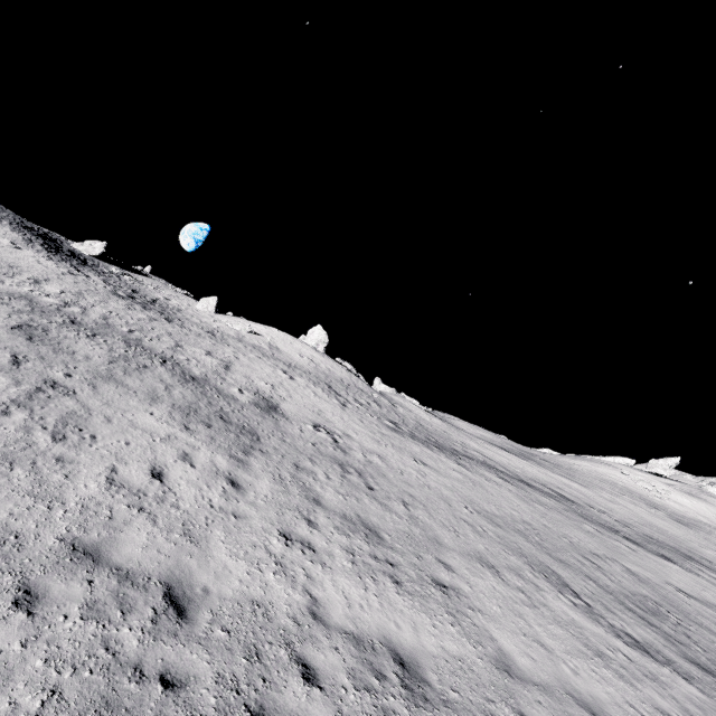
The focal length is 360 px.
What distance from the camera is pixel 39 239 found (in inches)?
1414

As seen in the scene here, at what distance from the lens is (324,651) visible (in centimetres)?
600

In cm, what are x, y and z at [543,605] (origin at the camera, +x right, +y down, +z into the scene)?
(526, 705, 1018)

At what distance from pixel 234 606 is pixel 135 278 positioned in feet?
167

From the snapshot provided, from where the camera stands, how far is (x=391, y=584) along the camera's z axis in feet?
27.7

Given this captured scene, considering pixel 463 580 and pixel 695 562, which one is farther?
pixel 695 562

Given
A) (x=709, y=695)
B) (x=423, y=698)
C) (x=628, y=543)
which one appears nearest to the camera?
(x=423, y=698)

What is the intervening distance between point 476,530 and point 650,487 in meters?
53.1

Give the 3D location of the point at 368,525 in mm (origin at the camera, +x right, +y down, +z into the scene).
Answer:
(319, 5015, 10734)

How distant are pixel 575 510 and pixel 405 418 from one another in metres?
14.8

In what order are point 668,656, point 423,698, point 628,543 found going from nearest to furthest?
1. point 423,698
2. point 668,656
3. point 628,543

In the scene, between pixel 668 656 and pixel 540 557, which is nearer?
pixel 668 656

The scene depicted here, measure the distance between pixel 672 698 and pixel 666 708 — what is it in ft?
2.31

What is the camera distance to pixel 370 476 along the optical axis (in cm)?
1464

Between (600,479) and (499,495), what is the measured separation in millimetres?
40015

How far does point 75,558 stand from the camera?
5.87 meters

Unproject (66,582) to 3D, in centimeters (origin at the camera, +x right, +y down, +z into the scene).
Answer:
(-439, 338, 539)

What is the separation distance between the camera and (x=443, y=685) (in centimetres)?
627

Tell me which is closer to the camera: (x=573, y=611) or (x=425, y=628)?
(x=425, y=628)

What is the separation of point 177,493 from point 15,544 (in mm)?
3130

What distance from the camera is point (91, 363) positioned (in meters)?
14.5

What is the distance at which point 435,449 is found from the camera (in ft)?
81.9

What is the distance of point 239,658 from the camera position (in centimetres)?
529
